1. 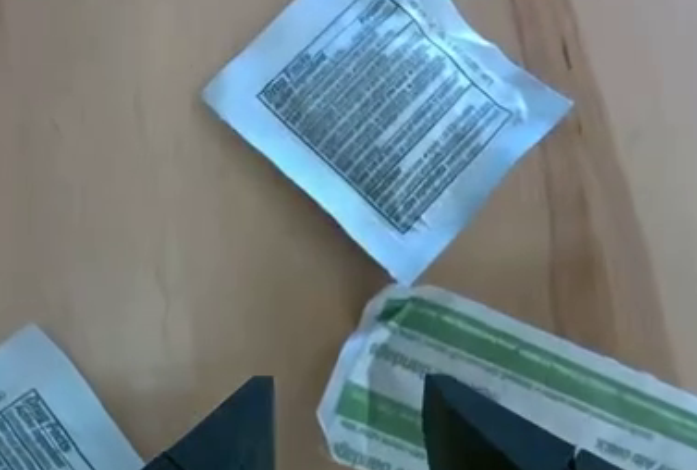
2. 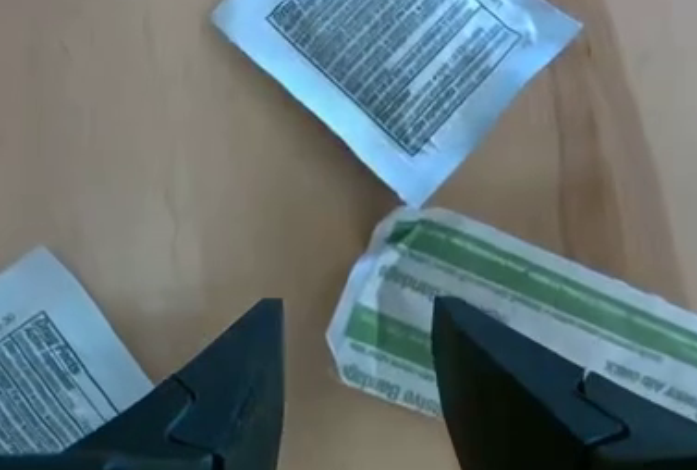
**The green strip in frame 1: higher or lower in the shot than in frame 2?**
Lower.

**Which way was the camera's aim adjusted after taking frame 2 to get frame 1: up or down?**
Up.

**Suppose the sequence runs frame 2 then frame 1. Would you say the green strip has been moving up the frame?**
No.

